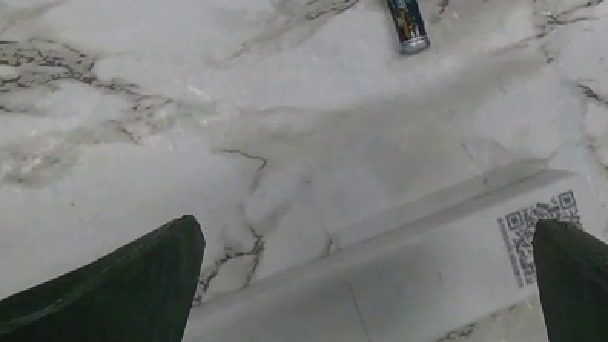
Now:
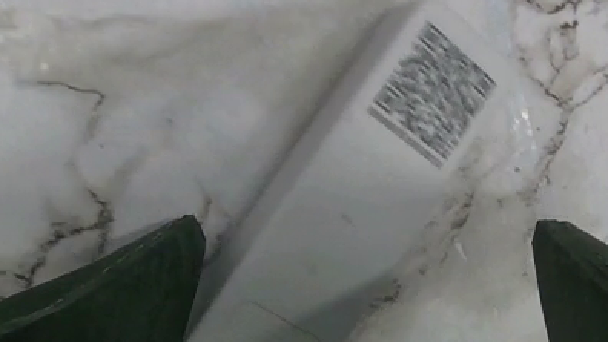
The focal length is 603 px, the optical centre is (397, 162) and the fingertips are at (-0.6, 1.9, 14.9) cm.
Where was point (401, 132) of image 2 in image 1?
[478, 197]
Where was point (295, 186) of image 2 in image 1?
[392, 234]
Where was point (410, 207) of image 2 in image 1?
[481, 260]
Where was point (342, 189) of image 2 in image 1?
[428, 239]
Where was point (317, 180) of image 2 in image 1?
[409, 231]
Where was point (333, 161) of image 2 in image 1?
[423, 218]
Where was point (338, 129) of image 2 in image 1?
[429, 193]
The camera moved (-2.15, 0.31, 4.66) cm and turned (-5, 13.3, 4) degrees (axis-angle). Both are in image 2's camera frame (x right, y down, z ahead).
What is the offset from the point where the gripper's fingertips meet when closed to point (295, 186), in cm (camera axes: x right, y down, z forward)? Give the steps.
In image 1: (392, 234)
Lens distortion: small
Corrected for the turn = (392, 234) rotated by (5, -13.3, -4) degrees = (253, 187)
Parallax in x = 253 - 295 = -42 px
Pixels from centre = 253 - 397 = -144 px
Depth = (focal length × move right - pixels from centre × move ahead) / parallax = (603 × (-2.15) - (-144) × 4.66) / (-42) = (-1296.45 - (-671.04)) / (-42) = -625.41 / (-42) = 14.9 cm
Right of the camera = (x - centre x) × depth / focal length = (295 - 397) × 14.9 / 603 = -2.5 cm
Down from the camera = (y - centre y) × depth / focal length = (186 - 162) × 14.9 / 603 = 0.6 cm
Offset = (right, down, depth) - fingertips = (-2.5, 0.6, 14.9) - (-0.6, 1.9, 14.9) = (-1.9, -1.3, 0.0) cm
Between the fingers? maybe
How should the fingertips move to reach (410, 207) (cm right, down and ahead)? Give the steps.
In image 1: (481, 260)
Lens distortion: small
Corrected for the turn = (481, 260) rotated by (5, -13.3, -4) degrees = (345, 205)
Parallax in x = 345 - 410 = -65 px
Pixels from centre = 345 - 397 = -52 px
Depth = (focal length × move right - pixels from centre × move ahead) / parallax = (603 × (-2.15) - (-52) × 4.66) / (-65) = (-1296.45 - (-242.32)) / (-65) = -1054.13 / (-65) = 16.2 cm
Right of the camera = (x - centre x) × depth / focal length = (410 - 397) × 16.2 / 603 = 0.3 cm
Down from the camera = (y - centre y) × depth / focal length = (207 - 162) × 16.2 / 603 = 1.2 cm
Offset = (right, down, depth) - fingertips = (0.3, 1.2, 16.2) - (-0.6, 1.9, 14.9) = (0.9, -0.7, 1.3) cm
Between the fingers? maybe
